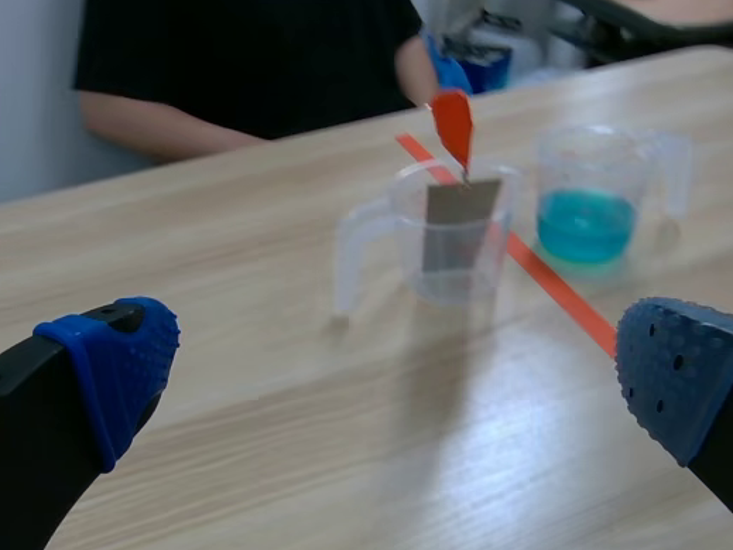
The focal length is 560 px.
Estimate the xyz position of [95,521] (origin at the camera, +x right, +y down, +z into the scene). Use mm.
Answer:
(-157, 142, 308)

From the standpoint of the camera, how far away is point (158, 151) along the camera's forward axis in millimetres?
843

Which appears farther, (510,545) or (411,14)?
(411,14)

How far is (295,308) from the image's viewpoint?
44.2cm

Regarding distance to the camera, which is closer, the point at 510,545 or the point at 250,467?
the point at 510,545

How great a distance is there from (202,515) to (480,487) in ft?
0.52

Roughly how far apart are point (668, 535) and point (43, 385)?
12.41 inches

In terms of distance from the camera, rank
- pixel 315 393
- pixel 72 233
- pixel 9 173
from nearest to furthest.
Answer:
1. pixel 315 393
2. pixel 72 233
3. pixel 9 173

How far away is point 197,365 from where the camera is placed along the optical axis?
40.1cm

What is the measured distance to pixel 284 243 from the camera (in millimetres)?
514

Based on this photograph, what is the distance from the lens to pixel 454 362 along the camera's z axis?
387mm

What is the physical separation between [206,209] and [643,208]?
422mm

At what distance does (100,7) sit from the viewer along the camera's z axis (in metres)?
0.75

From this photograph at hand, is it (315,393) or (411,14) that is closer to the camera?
(315,393)

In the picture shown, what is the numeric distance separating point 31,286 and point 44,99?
1.489 ft

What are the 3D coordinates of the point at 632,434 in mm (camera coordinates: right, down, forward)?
(160, 97, 333)

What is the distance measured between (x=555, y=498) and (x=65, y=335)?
29.2 cm

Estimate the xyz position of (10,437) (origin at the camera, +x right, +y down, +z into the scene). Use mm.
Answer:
(-46, 21, 70)

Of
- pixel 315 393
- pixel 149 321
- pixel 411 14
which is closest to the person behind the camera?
pixel 149 321

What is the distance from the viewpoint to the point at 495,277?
432 mm

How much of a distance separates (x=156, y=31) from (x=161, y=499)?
646 mm

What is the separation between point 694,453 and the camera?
0.09m

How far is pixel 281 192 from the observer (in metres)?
0.59
